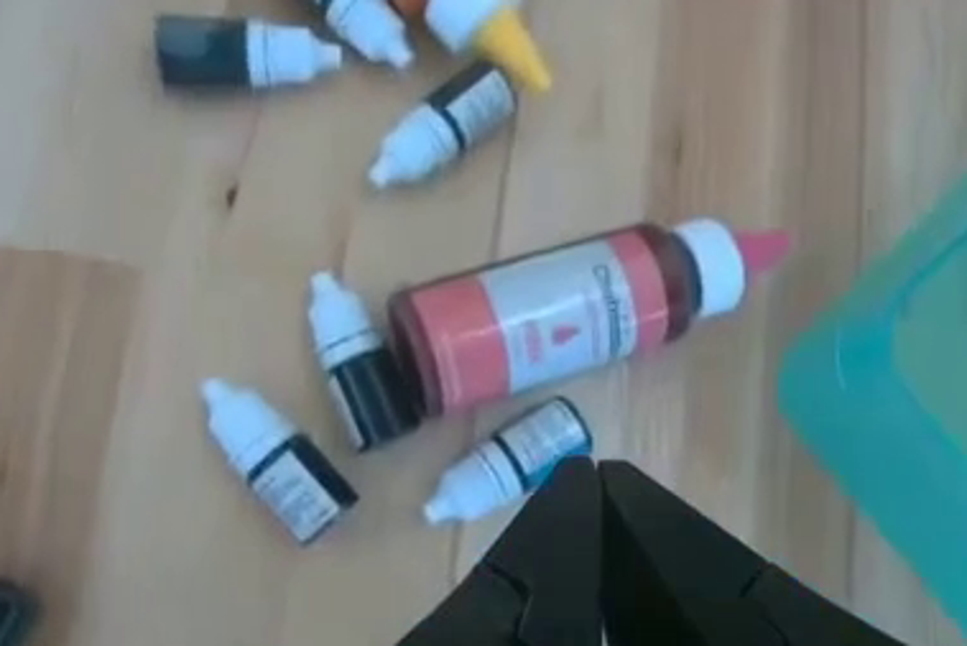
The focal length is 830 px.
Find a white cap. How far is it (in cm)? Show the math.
Pixel: (708, 238)
Edge pixels: (703, 220), (725, 312)
Size in the image = √((725 - 703)² + (312 - 220)²) = 95 px
Real size ≈ 2.7 cm
Depth = focal length × real size / size in the image = 830 × 2.7 / 95 = 23.6 cm
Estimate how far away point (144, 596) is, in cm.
21.0
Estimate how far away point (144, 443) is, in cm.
21.6
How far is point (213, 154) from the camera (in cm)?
23.4
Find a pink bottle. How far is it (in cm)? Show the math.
Pixel: (526, 320)
Edge pixels: (576, 244), (611, 361)
Size in the image = √((611 - 576)² + (361 - 244)²) = 122 px
Real size ≈ 3.2 cm
Depth = focal length × real size / size in the image = 830 × 3.2 / 122 = 21.8 cm
